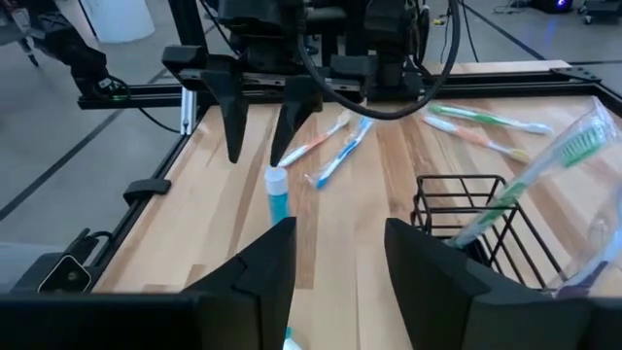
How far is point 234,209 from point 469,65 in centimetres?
62.5

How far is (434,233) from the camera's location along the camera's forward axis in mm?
357

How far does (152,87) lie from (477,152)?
2.096ft

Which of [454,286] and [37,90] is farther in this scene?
[37,90]

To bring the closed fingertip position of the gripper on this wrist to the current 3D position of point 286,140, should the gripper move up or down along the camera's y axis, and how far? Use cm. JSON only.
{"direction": "up", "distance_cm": 4.8}

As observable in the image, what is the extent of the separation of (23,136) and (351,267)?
2.817 metres

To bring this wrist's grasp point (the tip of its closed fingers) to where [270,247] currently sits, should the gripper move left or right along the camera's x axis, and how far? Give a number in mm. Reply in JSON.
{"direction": "left", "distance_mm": 21}

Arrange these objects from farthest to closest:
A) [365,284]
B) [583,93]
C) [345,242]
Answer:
[583,93], [345,242], [365,284]

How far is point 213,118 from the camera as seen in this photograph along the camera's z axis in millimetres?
595

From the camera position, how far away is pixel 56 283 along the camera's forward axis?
0.937ft

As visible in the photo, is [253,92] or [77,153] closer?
[253,92]

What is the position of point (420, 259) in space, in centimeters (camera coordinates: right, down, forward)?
(2.6, 2.0, 7.6)

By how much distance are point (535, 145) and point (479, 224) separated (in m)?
0.291

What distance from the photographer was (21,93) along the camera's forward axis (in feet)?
9.095

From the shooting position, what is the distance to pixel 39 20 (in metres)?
0.538

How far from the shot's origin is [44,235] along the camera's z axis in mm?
1464

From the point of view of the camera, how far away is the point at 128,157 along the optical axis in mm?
1932

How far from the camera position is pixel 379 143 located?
19.62 inches

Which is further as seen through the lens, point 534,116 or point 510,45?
point 510,45

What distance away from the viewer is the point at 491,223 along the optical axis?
26.7 cm

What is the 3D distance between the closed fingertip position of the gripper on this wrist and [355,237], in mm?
257

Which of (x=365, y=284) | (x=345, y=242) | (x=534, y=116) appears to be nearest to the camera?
(x=365, y=284)

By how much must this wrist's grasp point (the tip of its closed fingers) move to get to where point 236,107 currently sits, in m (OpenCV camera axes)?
(-0.075, -0.078, 0.165)

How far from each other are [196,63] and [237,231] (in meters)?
0.193

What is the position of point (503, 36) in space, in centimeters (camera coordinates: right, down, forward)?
(214.1, -154.6, 345.6)

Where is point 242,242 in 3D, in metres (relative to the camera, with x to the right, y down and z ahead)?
(-0.079, 0.077, 0.362)

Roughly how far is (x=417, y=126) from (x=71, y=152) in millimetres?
2264
